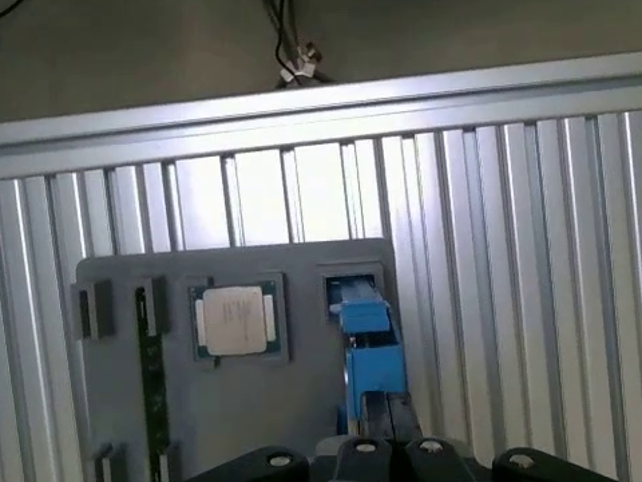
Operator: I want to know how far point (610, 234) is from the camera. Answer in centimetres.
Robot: The depth is 33.3 cm.
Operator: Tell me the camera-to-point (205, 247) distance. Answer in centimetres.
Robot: Roughly 34.9 cm from the viewpoint.
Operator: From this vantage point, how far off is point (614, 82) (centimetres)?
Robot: 33.3 cm or so.
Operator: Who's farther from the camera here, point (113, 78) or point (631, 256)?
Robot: Point (113, 78) is the farther one.
